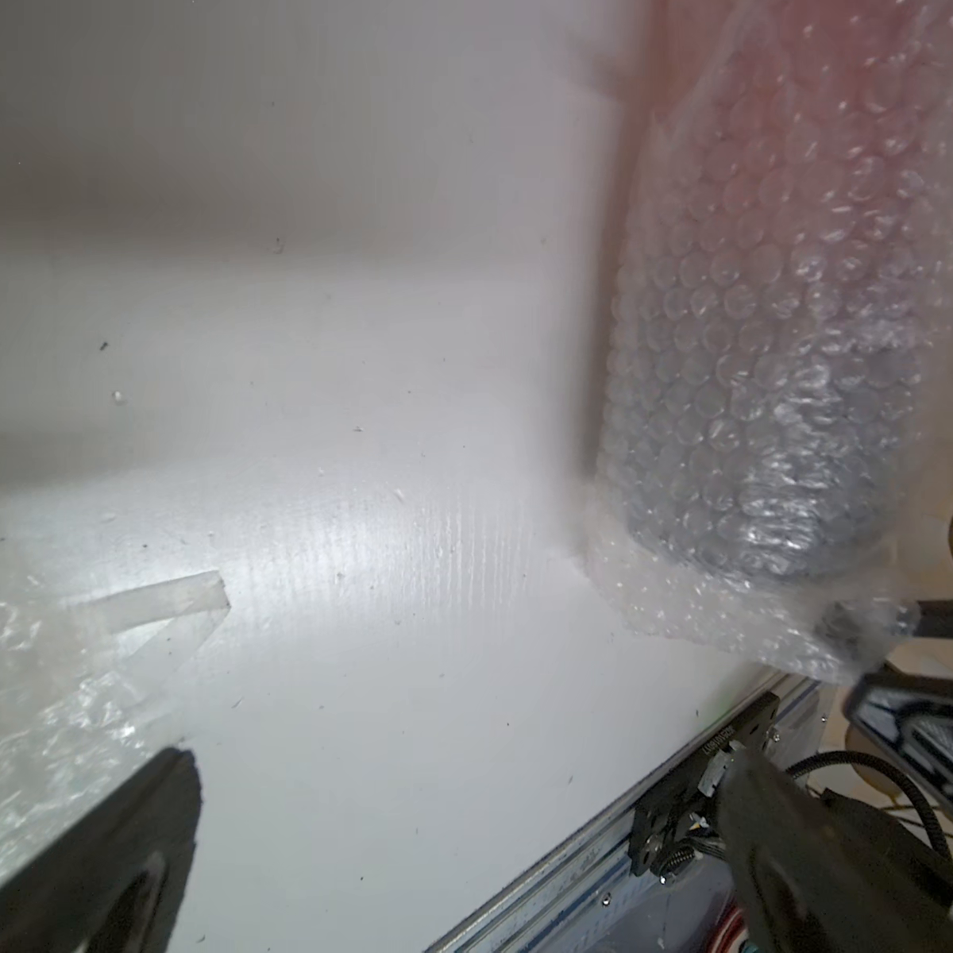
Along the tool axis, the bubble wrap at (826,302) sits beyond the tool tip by 9.9cm.
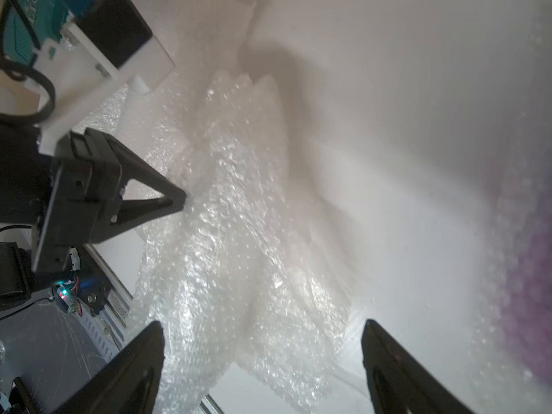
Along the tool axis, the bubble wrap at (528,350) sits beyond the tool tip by 4.1cm.
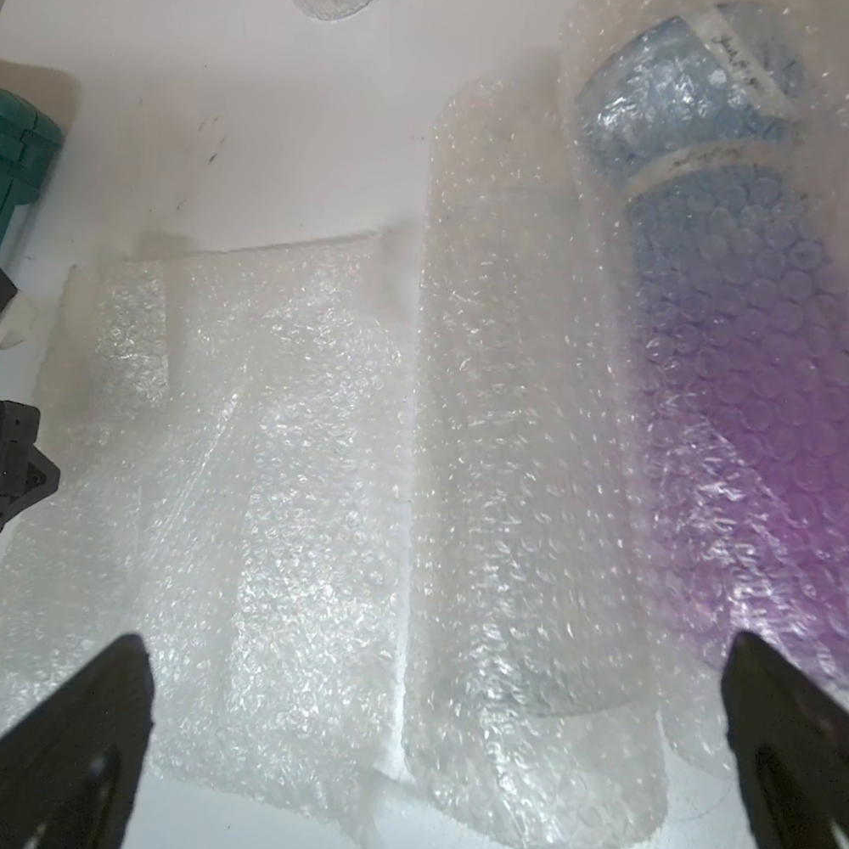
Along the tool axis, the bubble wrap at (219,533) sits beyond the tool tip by 20.1cm.
